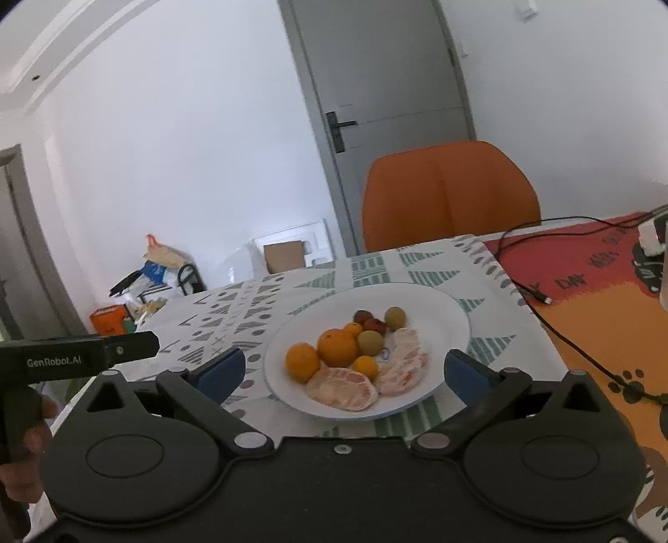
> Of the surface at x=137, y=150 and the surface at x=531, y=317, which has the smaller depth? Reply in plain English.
Going with the surface at x=531, y=317.
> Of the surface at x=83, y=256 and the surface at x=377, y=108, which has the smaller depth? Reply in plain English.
Going with the surface at x=377, y=108.
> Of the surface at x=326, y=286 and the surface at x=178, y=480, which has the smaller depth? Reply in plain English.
Going with the surface at x=178, y=480.
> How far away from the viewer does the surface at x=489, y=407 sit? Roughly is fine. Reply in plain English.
Estimated at 7cm.
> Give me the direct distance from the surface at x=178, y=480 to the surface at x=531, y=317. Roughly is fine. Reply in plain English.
About 33cm apart.
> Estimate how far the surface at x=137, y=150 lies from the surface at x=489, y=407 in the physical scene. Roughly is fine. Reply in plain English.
That's roughly 224cm.
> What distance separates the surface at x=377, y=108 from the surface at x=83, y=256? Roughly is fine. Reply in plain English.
Best guess: 250cm.
